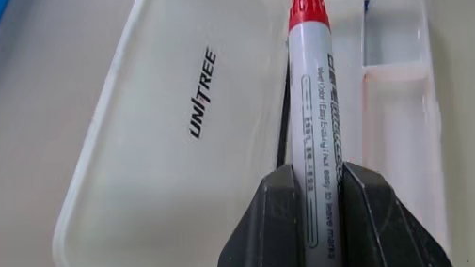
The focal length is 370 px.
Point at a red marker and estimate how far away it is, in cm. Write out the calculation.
Pixel: (315, 107)
Edge pixels: (293, 165), (340, 163)
Apparent size = √((340 − 293)² + (165 − 163)²) = 47 px
Real size ≈ 1.2 cm
Distance from the camera = focal length × real size / apparent size = 370 × 1.2 / 47 = 9.4 cm
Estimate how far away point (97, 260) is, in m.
0.134
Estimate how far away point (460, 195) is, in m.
0.184
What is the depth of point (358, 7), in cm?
24.6
